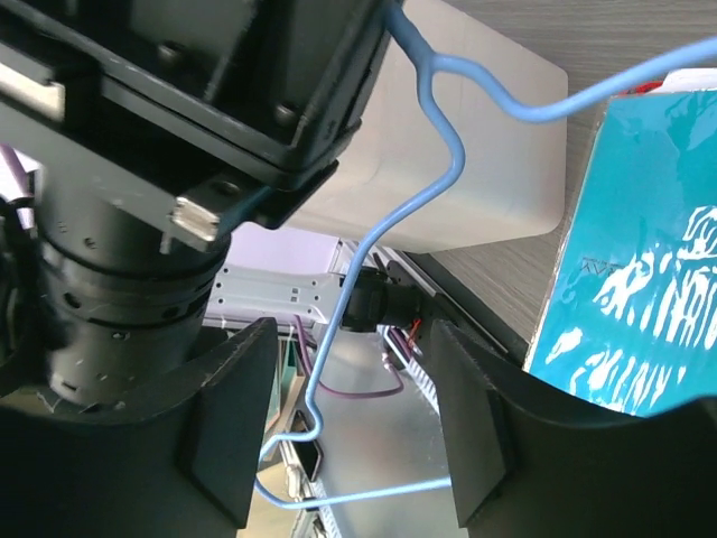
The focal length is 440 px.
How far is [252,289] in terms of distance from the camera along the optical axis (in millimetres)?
517

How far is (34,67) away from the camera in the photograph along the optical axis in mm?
93

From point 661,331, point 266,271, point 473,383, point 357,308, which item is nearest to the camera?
point 473,383

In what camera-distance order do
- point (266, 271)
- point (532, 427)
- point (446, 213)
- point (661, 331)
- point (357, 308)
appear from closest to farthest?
point (532, 427), point (661, 331), point (446, 213), point (266, 271), point (357, 308)

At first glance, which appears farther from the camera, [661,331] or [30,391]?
[661,331]

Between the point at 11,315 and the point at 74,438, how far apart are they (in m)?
0.13

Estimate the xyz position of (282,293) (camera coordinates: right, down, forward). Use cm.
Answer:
(-9.4, 3.0, 53.5)

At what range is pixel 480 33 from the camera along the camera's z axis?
1.392 ft

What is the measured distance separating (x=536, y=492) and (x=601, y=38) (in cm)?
53.2

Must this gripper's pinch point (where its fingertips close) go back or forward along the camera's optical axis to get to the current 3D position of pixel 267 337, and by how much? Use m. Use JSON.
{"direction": "back", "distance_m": 0.030}

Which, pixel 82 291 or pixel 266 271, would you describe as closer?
pixel 82 291

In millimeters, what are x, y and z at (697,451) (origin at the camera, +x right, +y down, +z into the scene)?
(26, 14, 33)

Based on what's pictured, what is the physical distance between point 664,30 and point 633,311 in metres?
0.26

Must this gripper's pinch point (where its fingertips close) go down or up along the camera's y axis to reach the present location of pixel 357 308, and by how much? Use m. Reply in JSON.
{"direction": "down", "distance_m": 0.035}

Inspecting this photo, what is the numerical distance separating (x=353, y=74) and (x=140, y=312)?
10.2 centimetres

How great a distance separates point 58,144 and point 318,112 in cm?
6.0

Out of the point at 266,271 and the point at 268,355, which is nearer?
the point at 268,355

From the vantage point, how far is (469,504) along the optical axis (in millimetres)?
86

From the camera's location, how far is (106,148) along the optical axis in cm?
10.1

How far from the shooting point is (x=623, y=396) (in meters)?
0.36

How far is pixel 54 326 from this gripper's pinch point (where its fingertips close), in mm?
104

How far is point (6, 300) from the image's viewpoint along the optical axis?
144mm

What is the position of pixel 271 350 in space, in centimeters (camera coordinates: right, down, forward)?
(-2.5, 2.3, 12.4)

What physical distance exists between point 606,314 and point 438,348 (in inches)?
12.91

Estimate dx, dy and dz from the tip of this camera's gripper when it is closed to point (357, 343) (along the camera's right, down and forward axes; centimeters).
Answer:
(-0.1, 11.9, 65.5)

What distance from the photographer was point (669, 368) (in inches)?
13.14

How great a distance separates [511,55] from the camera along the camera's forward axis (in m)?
0.44
